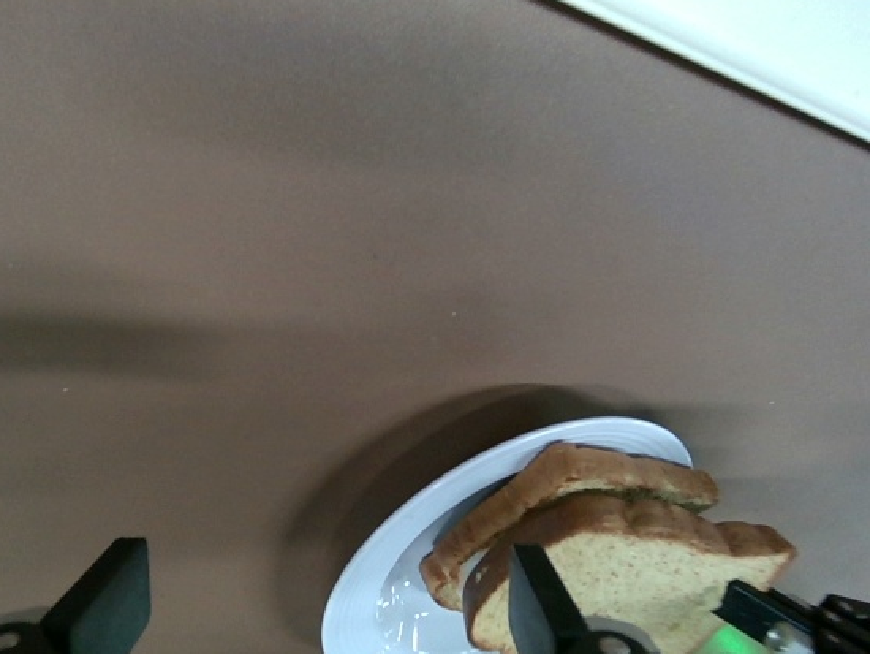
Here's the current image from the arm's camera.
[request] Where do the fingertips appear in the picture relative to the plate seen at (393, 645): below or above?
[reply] above
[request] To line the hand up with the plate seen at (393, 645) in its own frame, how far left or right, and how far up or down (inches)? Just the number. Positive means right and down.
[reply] +0.9, +4.7
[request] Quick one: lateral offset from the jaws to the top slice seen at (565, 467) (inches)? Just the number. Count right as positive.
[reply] +3.7
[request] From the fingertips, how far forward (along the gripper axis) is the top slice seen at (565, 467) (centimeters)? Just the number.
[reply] 9.9
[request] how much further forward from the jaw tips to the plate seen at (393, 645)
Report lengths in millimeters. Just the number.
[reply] 166
